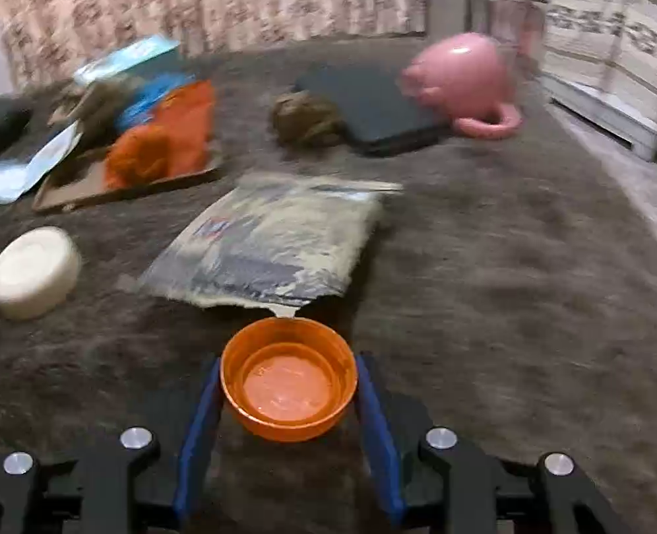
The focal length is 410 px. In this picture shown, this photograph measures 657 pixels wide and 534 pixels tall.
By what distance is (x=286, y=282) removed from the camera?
132mm

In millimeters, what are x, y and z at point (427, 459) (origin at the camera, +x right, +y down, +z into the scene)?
(21, 39, 75)

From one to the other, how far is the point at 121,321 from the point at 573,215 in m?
0.278

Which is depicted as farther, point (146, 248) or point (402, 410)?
point (146, 248)

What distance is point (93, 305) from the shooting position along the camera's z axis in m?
0.184

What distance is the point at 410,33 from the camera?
263.4 centimetres

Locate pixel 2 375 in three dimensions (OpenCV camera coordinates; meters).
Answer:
(-0.155, 0.055, 0.145)

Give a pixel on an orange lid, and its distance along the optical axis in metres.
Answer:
(289,380), 0.116 metres

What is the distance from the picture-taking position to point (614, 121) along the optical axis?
1.485m

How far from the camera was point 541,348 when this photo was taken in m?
0.165

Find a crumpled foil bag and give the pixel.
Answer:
(272, 245)

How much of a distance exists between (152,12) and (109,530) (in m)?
2.500

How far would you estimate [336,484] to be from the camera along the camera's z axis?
0.125 meters

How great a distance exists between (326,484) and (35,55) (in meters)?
2.513

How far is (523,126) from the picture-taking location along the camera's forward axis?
314 millimetres

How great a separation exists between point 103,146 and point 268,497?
0.328 m

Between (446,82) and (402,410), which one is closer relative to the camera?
(402,410)

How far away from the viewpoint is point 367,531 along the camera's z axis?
0.373ft

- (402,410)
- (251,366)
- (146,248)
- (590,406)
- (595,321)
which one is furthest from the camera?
(146,248)
